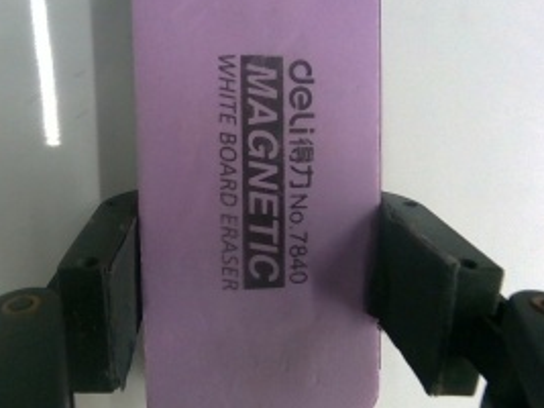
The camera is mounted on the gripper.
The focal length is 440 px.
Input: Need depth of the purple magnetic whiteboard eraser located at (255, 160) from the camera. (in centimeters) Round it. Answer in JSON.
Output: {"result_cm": 9}
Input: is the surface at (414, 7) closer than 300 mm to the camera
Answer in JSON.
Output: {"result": true}
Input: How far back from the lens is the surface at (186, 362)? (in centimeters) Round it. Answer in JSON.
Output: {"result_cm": 9}
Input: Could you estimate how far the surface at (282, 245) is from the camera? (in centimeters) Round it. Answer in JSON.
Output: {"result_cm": 9}
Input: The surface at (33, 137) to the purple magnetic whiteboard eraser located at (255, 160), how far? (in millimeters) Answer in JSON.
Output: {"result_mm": 80}
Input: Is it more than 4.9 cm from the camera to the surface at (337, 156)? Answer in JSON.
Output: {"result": true}
